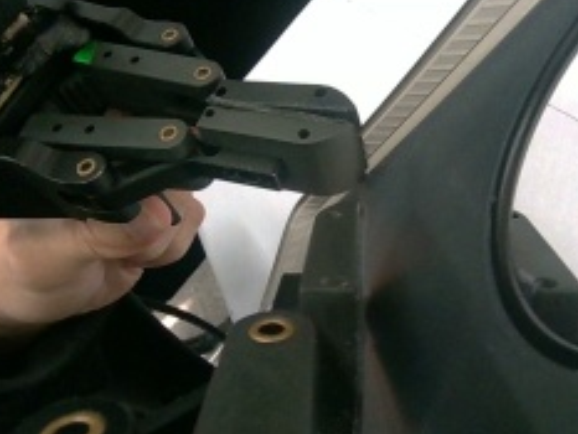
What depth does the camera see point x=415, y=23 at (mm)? Around 323mm.
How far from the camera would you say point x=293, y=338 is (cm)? Roughly 6.8cm.
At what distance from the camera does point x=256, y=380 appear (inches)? Its depth is about 2.4in.
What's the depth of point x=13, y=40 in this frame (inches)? I'd say 6.4in.
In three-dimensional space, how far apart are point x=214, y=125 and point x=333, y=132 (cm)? I get 3.0cm.
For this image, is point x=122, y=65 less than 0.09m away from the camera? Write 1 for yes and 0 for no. 0
